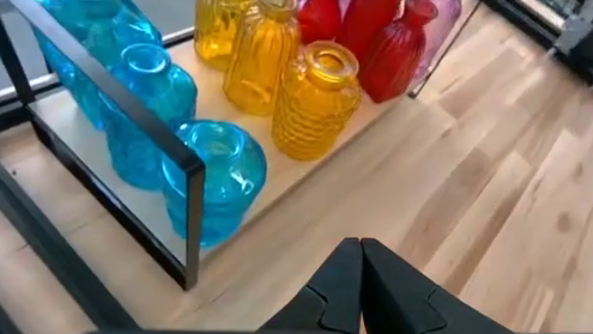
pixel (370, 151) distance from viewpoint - 0.464 m
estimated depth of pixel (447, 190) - 0.458 m
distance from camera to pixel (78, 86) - 0.277 m
